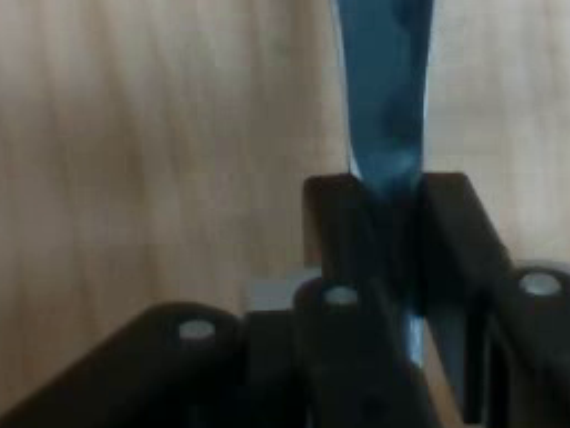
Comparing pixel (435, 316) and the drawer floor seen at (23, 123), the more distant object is the drawer floor seen at (23, 123).
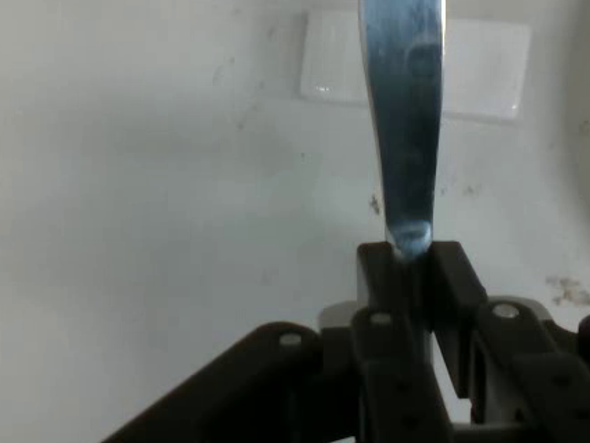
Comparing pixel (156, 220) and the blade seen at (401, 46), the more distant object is pixel (156, 220).
